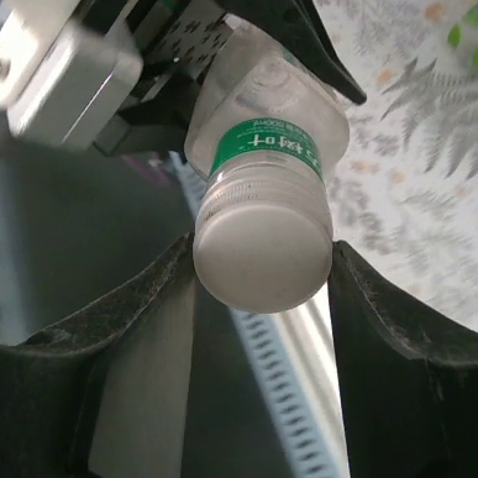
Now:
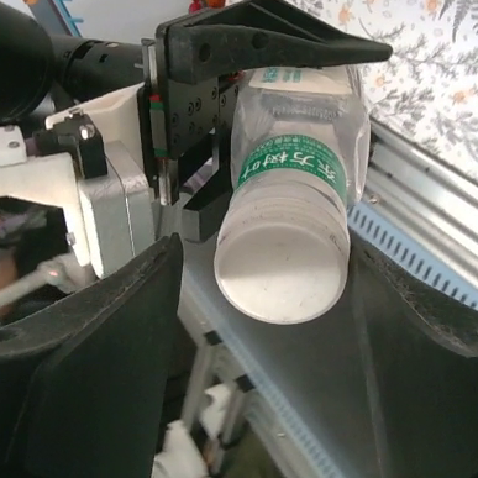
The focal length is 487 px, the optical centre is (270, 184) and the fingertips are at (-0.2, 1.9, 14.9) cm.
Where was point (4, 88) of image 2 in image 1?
out of view
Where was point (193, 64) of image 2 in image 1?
out of view
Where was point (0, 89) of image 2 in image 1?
out of view
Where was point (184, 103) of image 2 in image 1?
[191, 18]
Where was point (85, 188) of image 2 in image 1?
[81, 34]
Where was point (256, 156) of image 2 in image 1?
[266, 129]
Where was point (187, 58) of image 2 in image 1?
out of view
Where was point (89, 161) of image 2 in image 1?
[100, 9]
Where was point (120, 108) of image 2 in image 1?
out of view
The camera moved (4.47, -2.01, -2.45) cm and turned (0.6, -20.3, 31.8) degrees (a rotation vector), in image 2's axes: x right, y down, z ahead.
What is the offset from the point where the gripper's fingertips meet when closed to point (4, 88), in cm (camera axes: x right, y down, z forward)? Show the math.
Same point in image 1: out of view, so can't triangulate
Depth ~ 23.1 cm
Right of the camera = (x - centre x) * depth / focal length = (4 - 270) * 23.1 / 487 = -12.6 cm
Down from the camera = (y - centre y) * depth / focal length = (88 - 184) * 23.1 / 487 = -4.6 cm
From the fingertips = (right, down, depth) - fingertips = (-12.6, -4.6, 23.1) - (-0.2, 1.9, 14.9) = (-12.4, -6.5, 8.2) cm
Between the fingers? no
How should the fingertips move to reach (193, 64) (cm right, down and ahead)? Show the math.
Same point in image 1: out of view, so can't triangulate
Depth ~ 20.4 cm
Right of the camera = (x - centre x) * depth / focal length = (193 - 270) * 20.4 / 487 = -3.2 cm
Down from the camera = (y - centre y) * depth / focal length = (64 - 184) * 20.4 / 487 = -5.0 cm
From the fingertips = (right, down, depth) - fingertips = (-3.2, -5.0, 20.4) - (-0.2, 1.9, 14.9) = (-3.0, -6.9, 5.5) cm
Between the fingers? no
